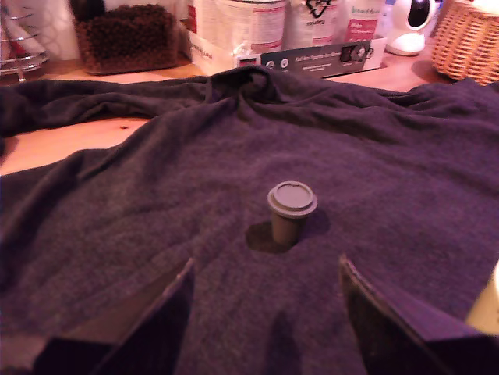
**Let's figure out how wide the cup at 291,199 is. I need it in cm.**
Just about 3.1 cm.

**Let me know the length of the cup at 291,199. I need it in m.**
0.045 m or so.

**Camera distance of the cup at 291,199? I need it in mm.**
251 mm from the camera.

